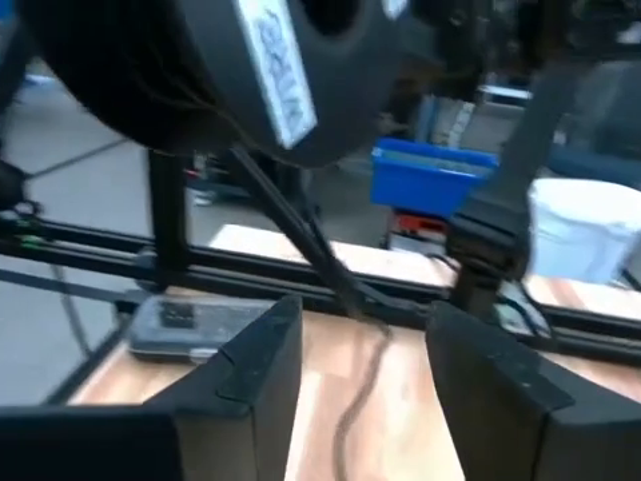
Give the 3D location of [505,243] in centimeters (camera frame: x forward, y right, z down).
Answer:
(43.2, 18.6, 0.3)

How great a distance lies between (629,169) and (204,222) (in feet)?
7.487

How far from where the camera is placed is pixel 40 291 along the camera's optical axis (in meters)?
1.680

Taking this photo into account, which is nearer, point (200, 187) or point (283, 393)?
point (283, 393)

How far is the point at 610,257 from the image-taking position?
1.499m

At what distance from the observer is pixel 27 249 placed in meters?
0.543

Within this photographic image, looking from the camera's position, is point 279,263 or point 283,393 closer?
point 283,393

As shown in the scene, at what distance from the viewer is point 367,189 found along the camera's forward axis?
9.687 ft

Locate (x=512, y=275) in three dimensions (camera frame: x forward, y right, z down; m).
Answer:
(0.460, 0.206, 0.038)

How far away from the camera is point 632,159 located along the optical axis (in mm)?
2381

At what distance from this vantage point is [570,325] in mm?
508

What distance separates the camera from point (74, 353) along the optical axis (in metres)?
1.415

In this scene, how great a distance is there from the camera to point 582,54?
0.144m

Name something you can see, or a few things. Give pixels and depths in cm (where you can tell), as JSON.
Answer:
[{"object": "cord", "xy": [322, 261]}, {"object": "reel", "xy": [192, 67], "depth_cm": 5.4}]

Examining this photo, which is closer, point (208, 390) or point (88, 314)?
point (208, 390)

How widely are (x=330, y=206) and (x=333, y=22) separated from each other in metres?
2.570

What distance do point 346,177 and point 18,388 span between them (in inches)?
91.48

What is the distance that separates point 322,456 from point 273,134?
331 mm
